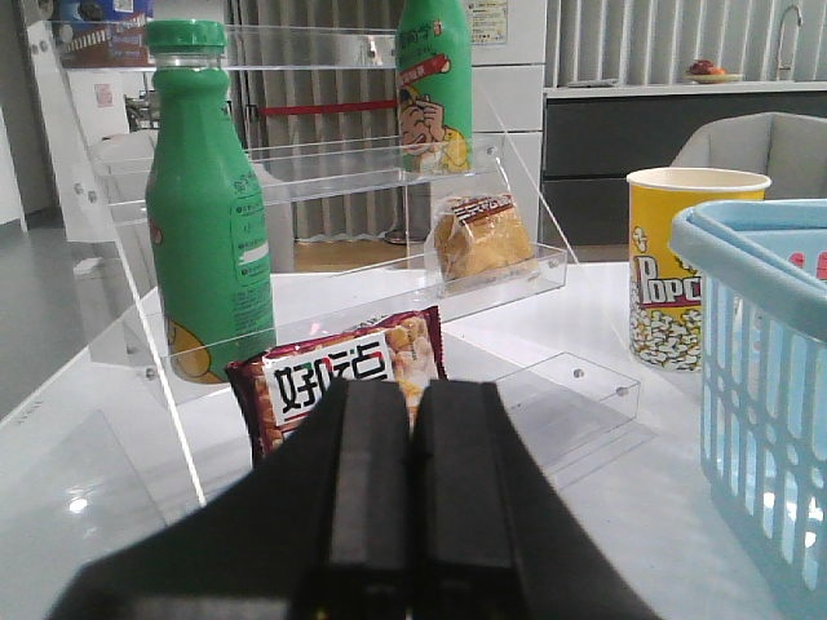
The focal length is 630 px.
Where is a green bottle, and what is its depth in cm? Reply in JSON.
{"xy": [204, 206], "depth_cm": 35.1}
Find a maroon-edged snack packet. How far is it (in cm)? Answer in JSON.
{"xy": [279, 384], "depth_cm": 35.1}
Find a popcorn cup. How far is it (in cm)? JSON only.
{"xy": [664, 287], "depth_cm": 57.6}
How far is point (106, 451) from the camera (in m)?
0.497
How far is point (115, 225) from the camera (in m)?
0.397
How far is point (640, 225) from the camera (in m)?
0.581
